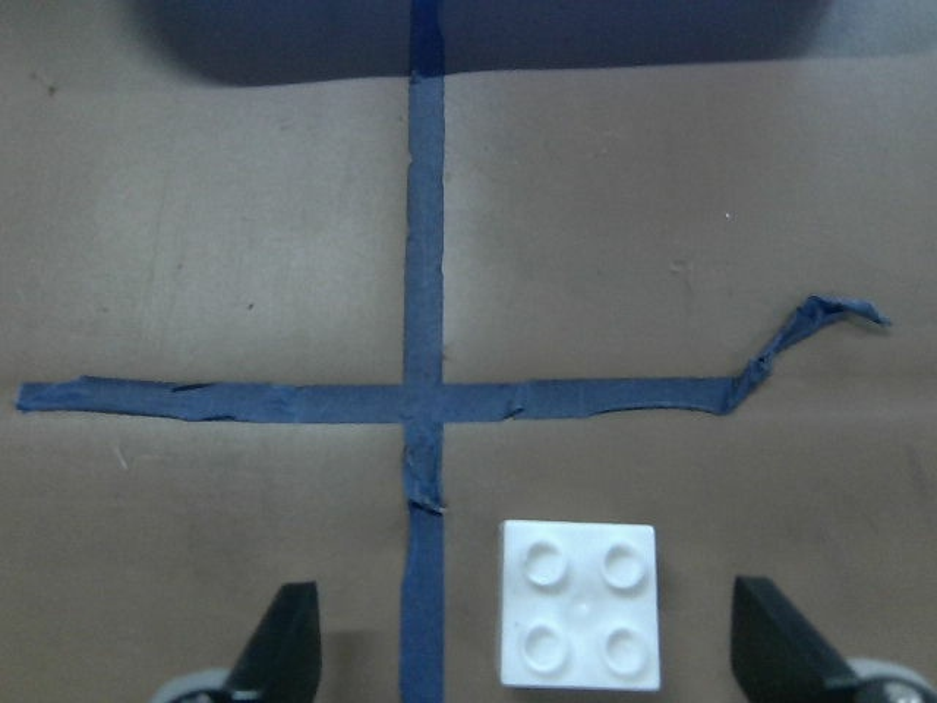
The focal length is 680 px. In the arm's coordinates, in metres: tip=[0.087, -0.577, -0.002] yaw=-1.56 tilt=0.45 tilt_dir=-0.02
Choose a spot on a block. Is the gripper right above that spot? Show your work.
Block: at (577, 579)
Spot straight below the gripper: (521, 596)
Gap right in the image ≈ 0.011 m
Gap up in the image ≈ 0.003 m
Image right, in the arm's axes = (cos(yaw), sin(yaw)) = (cos(-1.56), sin(-1.56)) = (0.011, -1.000)
Image up, in the arm's axes = (-sin(yaw), cos(yaw)) = (1.000, 0.011)
Move = gap right × image right + gap up × image up = 0.011 × (0.011, -1.000) + 0.003 × (1.000, 0.011) = (0.003, -0.011) m
Target = tip + move = (0.087, -0.577) + (0.003, -0.011) = (0.090, -0.588) m
Length of the move = √(0.003² + (-0.011)²) = 0.011 m
Lined up (within 0.02 m)? 0.011 < 0.02, so yes
